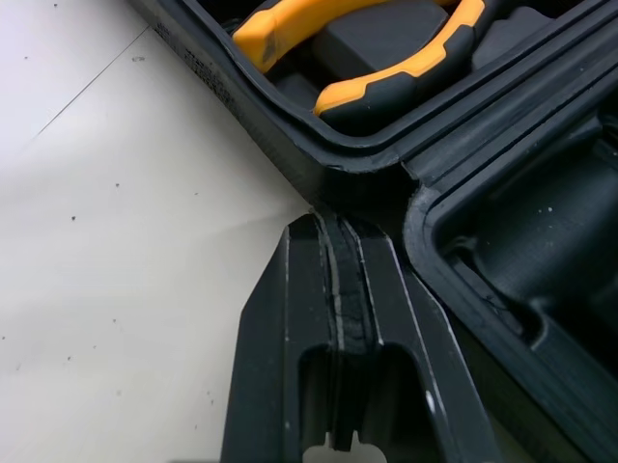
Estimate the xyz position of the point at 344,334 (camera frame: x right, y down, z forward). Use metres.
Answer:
(0.005, 0.015, 0.057)

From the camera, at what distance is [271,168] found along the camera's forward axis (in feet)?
0.37

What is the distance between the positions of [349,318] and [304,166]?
4.1 centimetres

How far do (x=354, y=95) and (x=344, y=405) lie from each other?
0.226 feet

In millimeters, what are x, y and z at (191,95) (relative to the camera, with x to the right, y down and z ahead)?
(-39, -45, 126)

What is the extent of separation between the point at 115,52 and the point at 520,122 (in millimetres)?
133

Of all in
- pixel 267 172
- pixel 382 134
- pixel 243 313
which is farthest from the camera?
pixel 267 172

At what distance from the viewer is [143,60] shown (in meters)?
0.13

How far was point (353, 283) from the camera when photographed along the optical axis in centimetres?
6.4

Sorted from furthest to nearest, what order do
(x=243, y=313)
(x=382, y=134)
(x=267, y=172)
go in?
(x=267, y=172) > (x=382, y=134) > (x=243, y=313)

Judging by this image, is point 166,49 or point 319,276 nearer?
point 319,276

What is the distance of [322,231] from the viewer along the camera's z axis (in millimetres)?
74

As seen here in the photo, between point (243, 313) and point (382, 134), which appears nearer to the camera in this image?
point (243, 313)

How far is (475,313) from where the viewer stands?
0.07m

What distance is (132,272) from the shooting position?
0.10m

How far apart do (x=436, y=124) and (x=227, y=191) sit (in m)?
0.06

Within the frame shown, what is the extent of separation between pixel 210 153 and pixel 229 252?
0.03 meters

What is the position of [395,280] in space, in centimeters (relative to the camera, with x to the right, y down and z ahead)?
(1.5, 0.8, 6.5)

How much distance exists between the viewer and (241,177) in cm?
11.2

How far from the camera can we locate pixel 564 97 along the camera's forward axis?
93mm

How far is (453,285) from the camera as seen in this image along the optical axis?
0.07 m

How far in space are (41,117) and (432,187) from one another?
122 millimetres

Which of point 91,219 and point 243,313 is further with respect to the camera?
point 91,219
